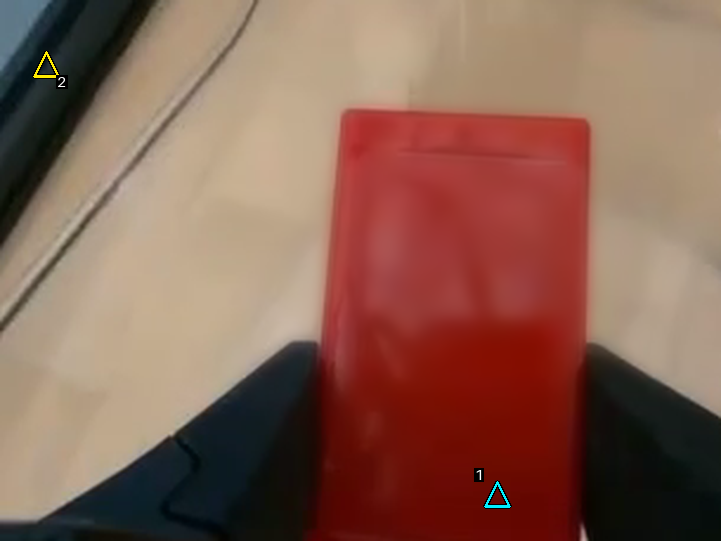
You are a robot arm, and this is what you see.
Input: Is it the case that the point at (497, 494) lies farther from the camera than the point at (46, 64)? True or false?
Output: False.
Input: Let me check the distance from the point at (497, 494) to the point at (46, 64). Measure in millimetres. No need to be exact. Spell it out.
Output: Two hundred six millimetres.
